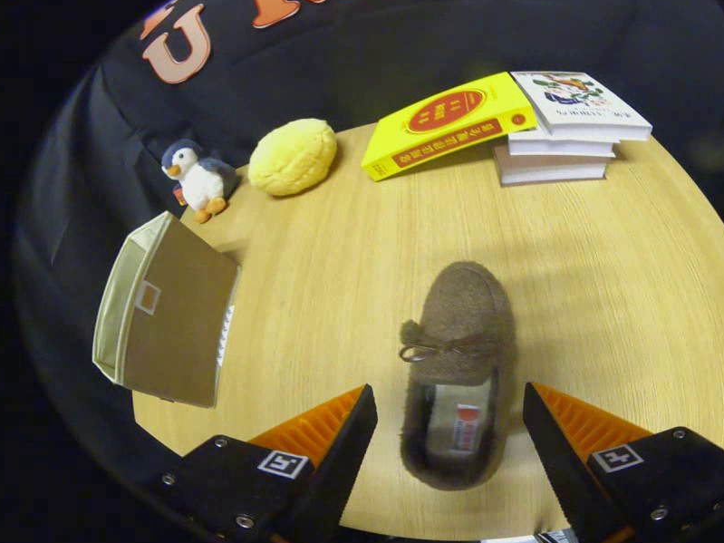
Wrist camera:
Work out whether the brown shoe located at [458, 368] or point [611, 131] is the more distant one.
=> Point [611, 131]
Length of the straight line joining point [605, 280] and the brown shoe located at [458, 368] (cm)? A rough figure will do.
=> 20 centimetres
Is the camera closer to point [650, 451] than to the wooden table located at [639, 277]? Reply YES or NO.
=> YES
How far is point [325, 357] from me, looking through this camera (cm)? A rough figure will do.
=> 34 centimetres
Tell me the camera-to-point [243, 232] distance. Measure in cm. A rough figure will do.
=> 56 centimetres
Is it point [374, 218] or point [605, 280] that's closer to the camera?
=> Point [605, 280]
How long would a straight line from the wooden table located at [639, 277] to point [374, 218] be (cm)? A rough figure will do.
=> 35 centimetres
